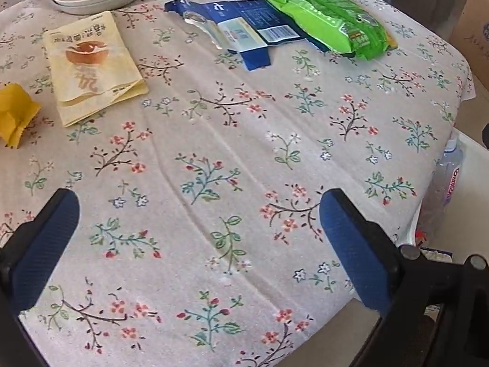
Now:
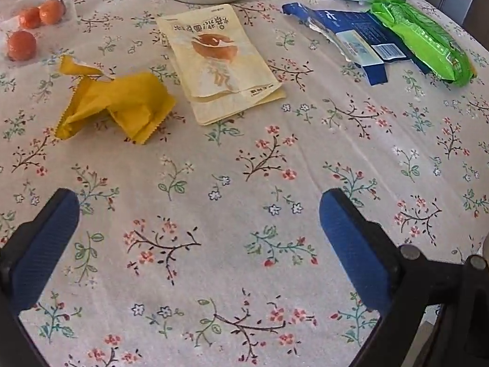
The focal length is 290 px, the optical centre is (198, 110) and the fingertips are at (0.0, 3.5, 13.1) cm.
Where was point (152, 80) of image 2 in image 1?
[17, 90]
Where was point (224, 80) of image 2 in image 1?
[89, 83]
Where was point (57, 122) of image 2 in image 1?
out of view
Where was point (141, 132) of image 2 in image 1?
[12, 137]
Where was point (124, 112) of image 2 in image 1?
out of view
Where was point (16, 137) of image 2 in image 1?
out of view
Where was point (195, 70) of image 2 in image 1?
[64, 77]
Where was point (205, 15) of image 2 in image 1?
[85, 24]
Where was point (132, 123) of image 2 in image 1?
[4, 129]
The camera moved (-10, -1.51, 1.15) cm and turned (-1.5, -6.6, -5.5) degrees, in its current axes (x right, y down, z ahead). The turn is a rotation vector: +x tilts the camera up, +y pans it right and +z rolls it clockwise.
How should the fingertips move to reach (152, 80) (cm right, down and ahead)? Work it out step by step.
In image 1: (17, 90)
Lens distortion: too large to triangulate
Depth ≈ 23.3 cm
Right of the camera = (x - centre x) * depth / focal length = (152 - 198) * 23.3 / 290 = -3.7 cm
Down from the camera = (y - centre y) * depth / focal length = (80 - 110) * 23.3 / 290 = -2.4 cm
Offset = (right, down, depth) - fingertips = (-3.7, -2.4, 23.3) - (0.0, 3.5, 13.1) = (-3.7, -5.9, 10.2) cm
Between the fingers? no
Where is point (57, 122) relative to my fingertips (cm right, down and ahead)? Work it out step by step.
In image 1: out of view, so can't triangulate
Depth ≈ 26.7 cm
Right of the camera ≈ -14.2 cm
Down from the camera ≈ 1.2 cm
Offset = (right, down, depth) - fingertips = (-14.2, 1.2, 26.7) - (0.0, 3.5, 13.1) = (-14.2, -2.3, 13.6) cm
Between the fingers? no
